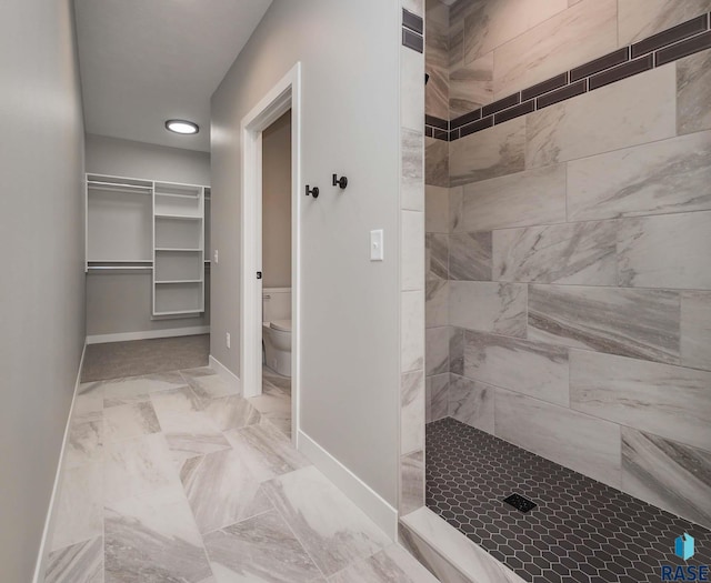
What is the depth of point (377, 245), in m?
1.52
